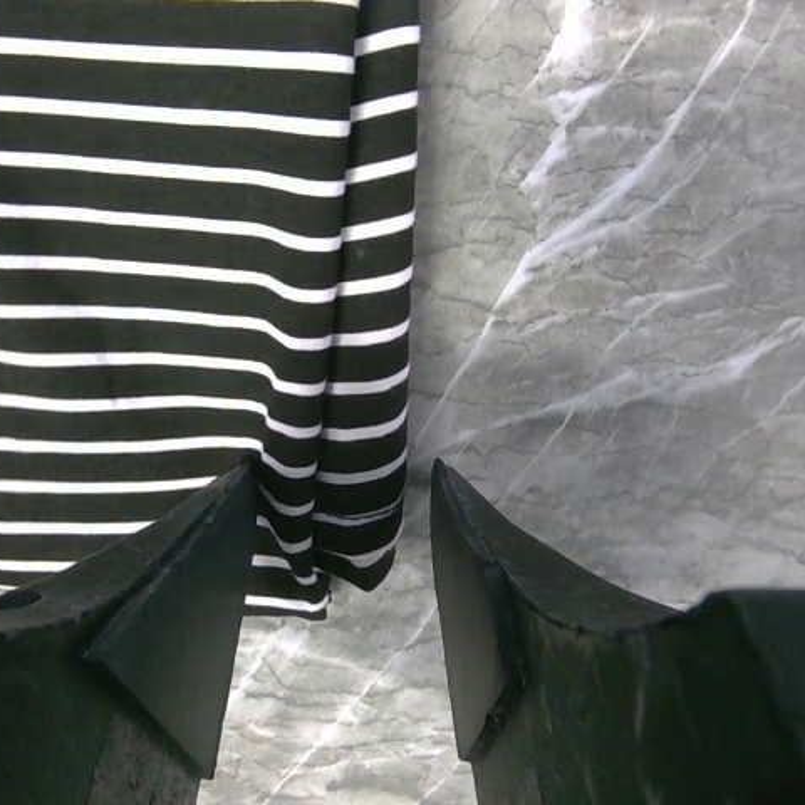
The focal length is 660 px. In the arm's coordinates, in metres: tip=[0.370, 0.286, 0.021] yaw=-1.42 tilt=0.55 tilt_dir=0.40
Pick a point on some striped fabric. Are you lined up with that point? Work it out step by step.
Striped fabric: at (113, 222)
Going straight down, the gripper lands at: (340, 481)
Error right in the picture ≈ -0.044 m
Error up in the picture ≈ 0.056 m
Picture right, in the arm's axes = (cos(yaw), sin(yaw)) = (cos(-1.42), sin(-1.42)) = (0.150, -0.989)
Picture up, in the arm's axes = (-sin(yaw), cos(yaw)) = (0.989, 0.150)
Move = error right · picture right + error up · picture up = -0.044 · (0.150, -0.989) + 0.056 · (0.989, 0.150) = (0.049, 0.052) m
Target = tip + move = (0.370, 0.286) + (0.049, 0.052) = (0.419, 0.338) m
Distance to move = √(0.049² + 0.052²) = 0.071 m
Lined up (within 0.02 m)? 0.071 ≥ 0.02, so no
